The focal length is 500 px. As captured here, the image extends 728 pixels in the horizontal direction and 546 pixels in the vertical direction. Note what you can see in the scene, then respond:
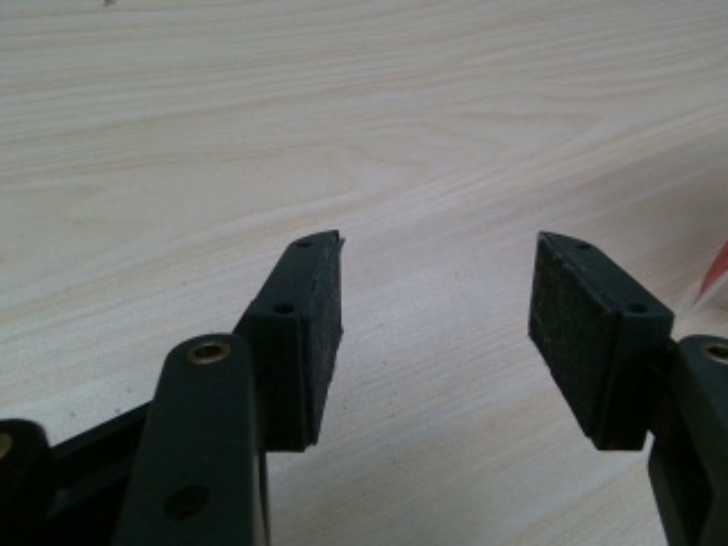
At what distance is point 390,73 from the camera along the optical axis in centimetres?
23.1

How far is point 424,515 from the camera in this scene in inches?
4.88

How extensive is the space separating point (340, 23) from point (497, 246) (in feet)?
0.493

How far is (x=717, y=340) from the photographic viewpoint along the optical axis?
72mm

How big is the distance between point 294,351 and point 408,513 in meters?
0.070

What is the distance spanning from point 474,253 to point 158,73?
0.152 metres

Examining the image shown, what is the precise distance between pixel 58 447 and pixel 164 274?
9.6cm

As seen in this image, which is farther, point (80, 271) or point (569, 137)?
point (569, 137)

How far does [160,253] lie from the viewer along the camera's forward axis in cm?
16.3

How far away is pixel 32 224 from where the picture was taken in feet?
0.543

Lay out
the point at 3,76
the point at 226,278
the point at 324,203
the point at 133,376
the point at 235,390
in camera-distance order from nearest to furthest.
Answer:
1. the point at 235,390
2. the point at 133,376
3. the point at 226,278
4. the point at 324,203
5. the point at 3,76

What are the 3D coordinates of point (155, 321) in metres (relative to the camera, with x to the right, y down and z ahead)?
(-0.060, 0.014, 0.150)

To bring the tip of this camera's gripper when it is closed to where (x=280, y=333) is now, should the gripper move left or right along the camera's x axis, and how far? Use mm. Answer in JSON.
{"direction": "left", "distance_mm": 32}

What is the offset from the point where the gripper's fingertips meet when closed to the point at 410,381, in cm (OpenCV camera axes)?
(-0.6, 2.4, 3.3)

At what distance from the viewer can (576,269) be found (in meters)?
0.091

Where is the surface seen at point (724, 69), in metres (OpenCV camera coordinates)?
(0.211, -0.119, 0.270)

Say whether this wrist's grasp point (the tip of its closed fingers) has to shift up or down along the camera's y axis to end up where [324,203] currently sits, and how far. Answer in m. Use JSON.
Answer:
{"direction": "up", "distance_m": 0.033}

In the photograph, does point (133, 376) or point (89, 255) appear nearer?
point (133, 376)

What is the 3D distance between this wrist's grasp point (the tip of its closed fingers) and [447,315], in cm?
4.8

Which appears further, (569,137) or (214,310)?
(569,137)

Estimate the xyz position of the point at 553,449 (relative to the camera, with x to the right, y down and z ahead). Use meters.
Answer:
(0.054, 0.050, 0.136)

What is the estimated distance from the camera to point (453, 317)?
15.8cm

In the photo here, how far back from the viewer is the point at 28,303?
150 millimetres

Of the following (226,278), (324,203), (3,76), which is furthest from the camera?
(3,76)

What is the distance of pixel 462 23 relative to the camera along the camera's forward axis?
26.4cm

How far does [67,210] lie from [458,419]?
14.2cm
